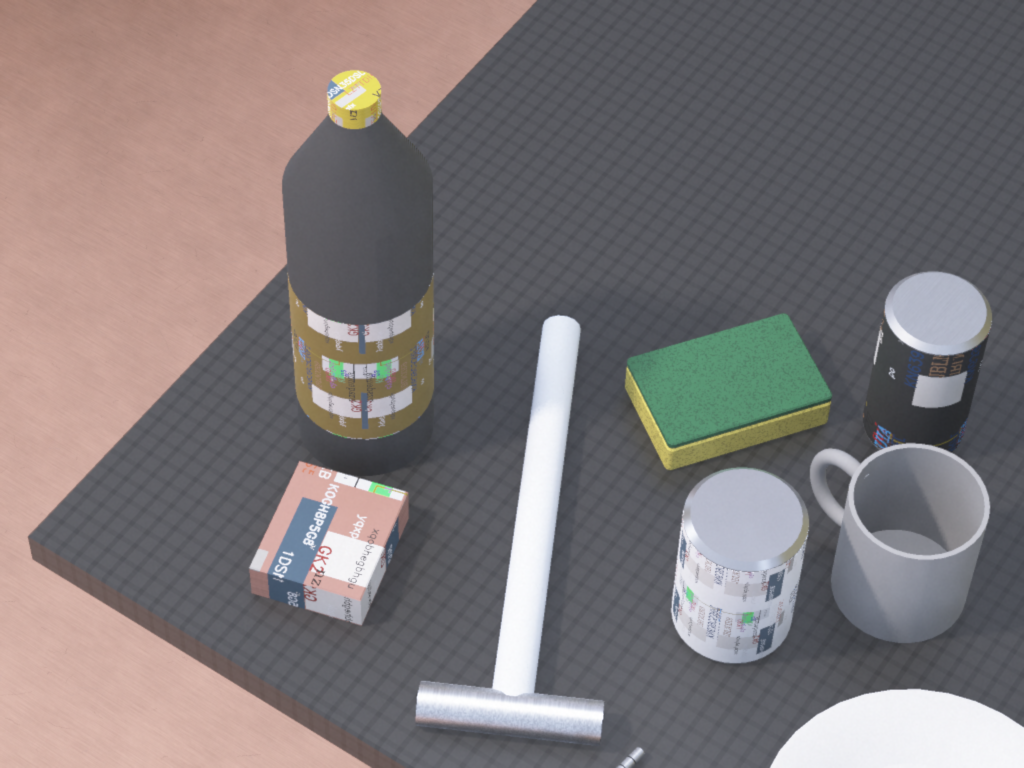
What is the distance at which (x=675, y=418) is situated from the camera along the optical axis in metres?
1.767

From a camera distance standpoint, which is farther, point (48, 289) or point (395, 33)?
point (395, 33)

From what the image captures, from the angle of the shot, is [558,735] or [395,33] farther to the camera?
[395,33]

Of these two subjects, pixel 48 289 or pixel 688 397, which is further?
pixel 48 289

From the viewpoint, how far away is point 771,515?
1.625 meters

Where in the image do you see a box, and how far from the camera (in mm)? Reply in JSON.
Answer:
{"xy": [329, 543], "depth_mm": 1704}

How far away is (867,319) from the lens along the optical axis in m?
1.857

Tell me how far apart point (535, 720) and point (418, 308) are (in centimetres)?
25.5

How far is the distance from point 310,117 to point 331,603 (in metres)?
1.310

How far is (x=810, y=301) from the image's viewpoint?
1.866 meters

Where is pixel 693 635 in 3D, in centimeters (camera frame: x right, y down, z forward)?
(11.0, 15.2, 168.1)

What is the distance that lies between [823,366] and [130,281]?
3.704 feet

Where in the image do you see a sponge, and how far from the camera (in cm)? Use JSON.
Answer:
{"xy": [727, 391], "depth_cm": 178.0}

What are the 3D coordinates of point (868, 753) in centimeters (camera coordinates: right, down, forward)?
(21.2, 21.9, 164.7)

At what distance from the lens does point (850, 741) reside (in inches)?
64.84

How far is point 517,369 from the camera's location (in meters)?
1.826

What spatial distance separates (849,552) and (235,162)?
4.449 ft

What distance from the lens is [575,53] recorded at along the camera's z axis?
200.1cm

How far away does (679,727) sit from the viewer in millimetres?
1664
